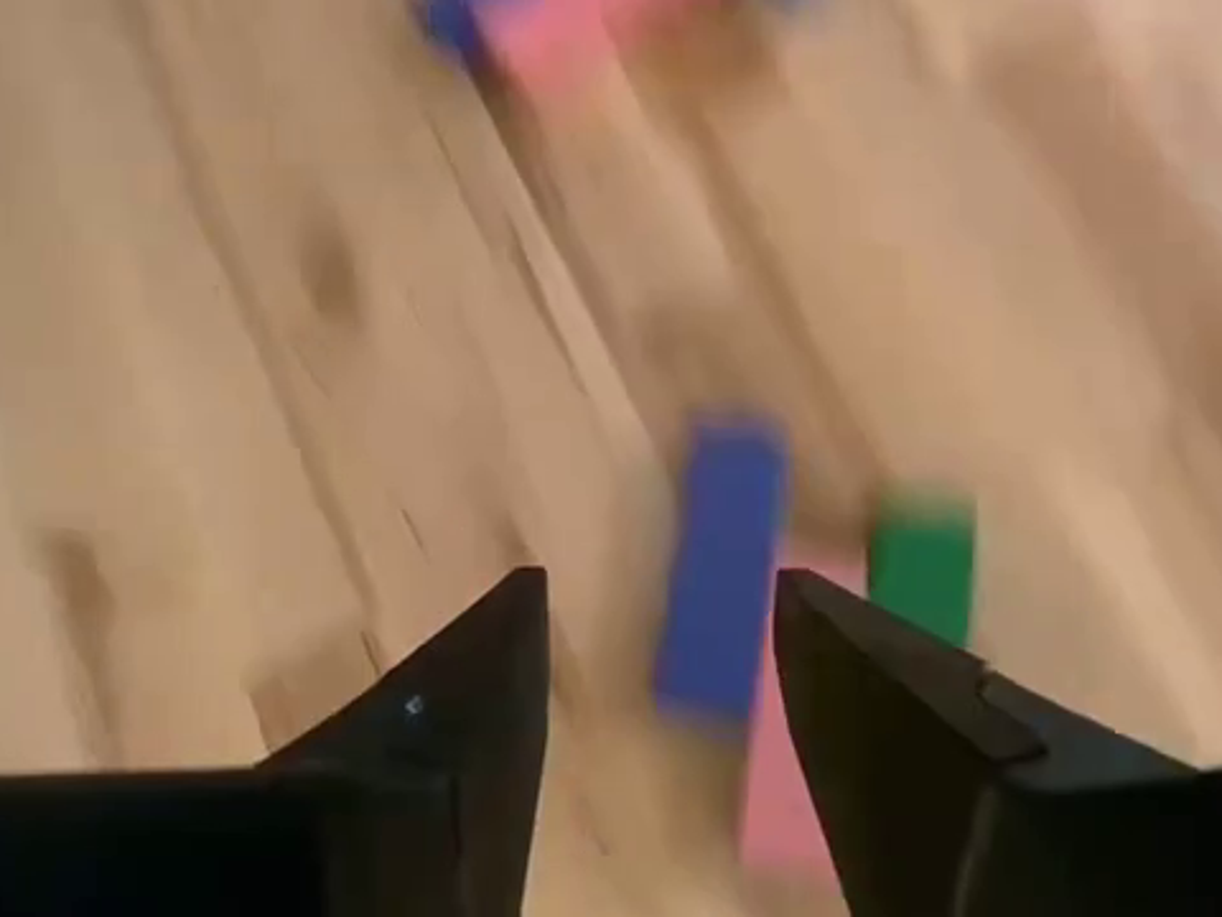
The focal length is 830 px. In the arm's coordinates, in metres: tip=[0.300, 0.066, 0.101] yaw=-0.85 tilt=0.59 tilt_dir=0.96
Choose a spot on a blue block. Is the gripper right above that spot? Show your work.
Blue block: at (719, 566)
Going straight down, the gripper lands at: (710, 616)
Error right in the picture ~ 0.003 m
Error up in the picture ~ 0.012 m
Picture right, in the arm's axes = (cos(yaw), sin(yaw)) = (cos(-0.85), sin(-0.85)) = (0.660, -0.751)
Picture up, in the arm's axes = (-sin(yaw), cos(yaw)) = (0.751, 0.660)
Move = error right * picture right + error up * picture up = 0.003 * (0.660, -0.751) + 0.012 * (0.751, 0.660) = (0.011, 0.006) m
Target = tip + move = (0.300, 0.066) + (0.011, 0.006) = (0.311, 0.072) m
Distance to move = sqrt(0.011**2 + 0.006**2) = 0.013 m
Lined up (within 0.02 m)? 0.013 < 0.02, so yes
